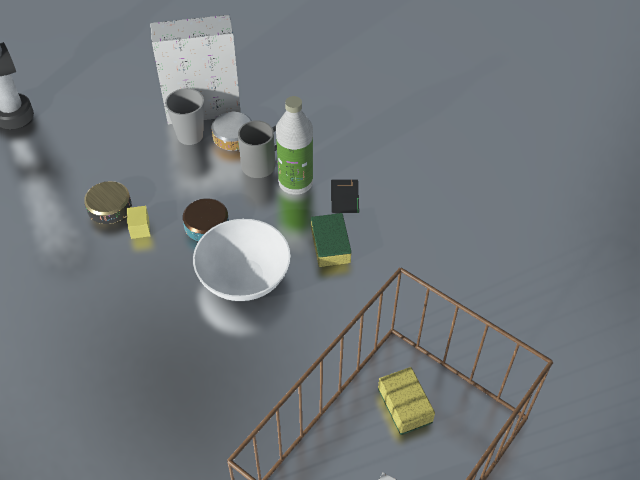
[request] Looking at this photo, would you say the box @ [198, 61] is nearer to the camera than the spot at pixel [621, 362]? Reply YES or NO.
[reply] NO
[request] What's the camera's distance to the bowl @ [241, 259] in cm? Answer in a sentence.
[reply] I'd say 155 cm.
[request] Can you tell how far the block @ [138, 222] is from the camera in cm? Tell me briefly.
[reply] Roughly 156 cm.
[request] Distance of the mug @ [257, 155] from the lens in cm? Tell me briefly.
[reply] About 163 cm.
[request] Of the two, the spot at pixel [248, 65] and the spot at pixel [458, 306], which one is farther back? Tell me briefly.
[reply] Probably the spot at pixel [248, 65].
